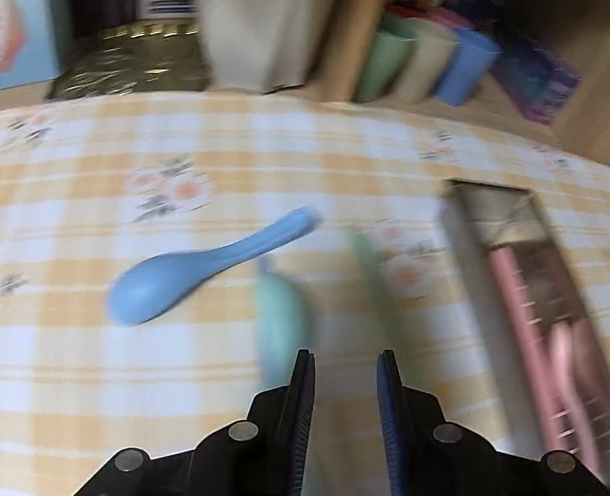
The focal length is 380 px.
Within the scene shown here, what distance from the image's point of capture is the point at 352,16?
0.311 metres

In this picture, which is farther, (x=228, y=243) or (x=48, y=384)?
(x=228, y=243)

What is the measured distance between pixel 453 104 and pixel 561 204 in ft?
0.693

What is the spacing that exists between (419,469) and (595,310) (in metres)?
0.339

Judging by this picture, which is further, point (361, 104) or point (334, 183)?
point (361, 104)

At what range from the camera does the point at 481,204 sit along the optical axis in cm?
29.7

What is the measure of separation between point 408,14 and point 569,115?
12.45 inches

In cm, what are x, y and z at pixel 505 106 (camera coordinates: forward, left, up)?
(53.6, -32.6, 24.0)

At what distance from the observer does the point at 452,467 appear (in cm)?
6.2

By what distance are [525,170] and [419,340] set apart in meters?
0.287

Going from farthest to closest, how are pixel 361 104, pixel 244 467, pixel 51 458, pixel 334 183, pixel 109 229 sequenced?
pixel 361 104 → pixel 334 183 → pixel 109 229 → pixel 51 458 → pixel 244 467

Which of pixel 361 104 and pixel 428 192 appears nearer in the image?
pixel 428 192

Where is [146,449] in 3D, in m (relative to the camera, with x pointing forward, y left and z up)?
(0.169, 0.088, -0.105)

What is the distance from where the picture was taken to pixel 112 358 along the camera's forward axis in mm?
194

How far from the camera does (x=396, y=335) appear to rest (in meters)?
0.236

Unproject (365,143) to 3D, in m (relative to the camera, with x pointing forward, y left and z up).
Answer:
(0.347, -0.056, 0.099)

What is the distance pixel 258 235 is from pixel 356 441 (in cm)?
14.5

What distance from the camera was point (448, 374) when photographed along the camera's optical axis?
22.5cm

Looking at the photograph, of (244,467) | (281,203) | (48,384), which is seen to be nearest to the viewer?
(244,467)

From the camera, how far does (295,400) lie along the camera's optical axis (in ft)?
0.303

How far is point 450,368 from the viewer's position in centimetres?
22.8

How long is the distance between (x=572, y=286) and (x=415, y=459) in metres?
0.255

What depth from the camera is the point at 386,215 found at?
0.297m
